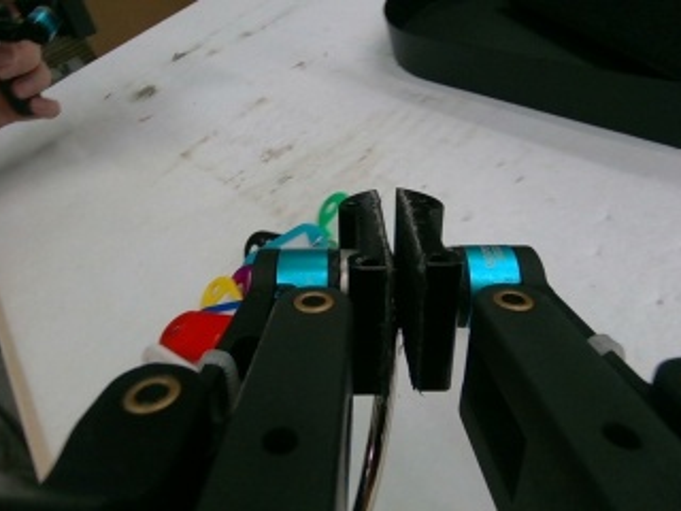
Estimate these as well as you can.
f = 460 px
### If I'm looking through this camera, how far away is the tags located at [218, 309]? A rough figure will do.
The tags located at [218, 309] sits about 20 centimetres away.

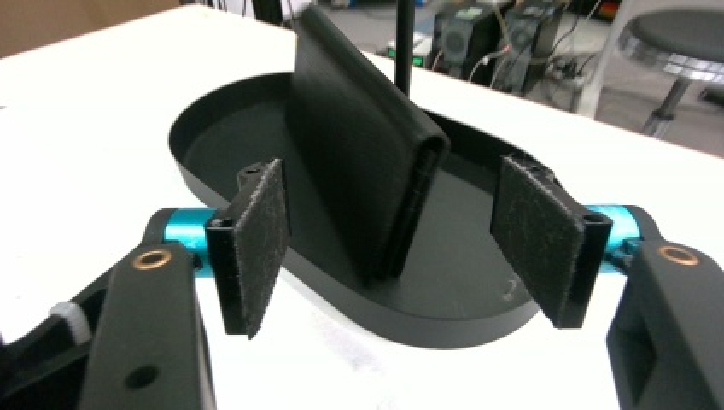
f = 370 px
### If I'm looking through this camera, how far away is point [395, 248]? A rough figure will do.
Point [395, 248] sits about 19 centimetres away.

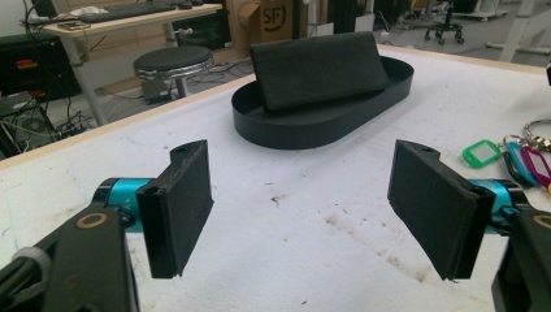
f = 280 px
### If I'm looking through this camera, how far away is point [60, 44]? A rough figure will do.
Point [60, 44] sits about 179 centimetres away.

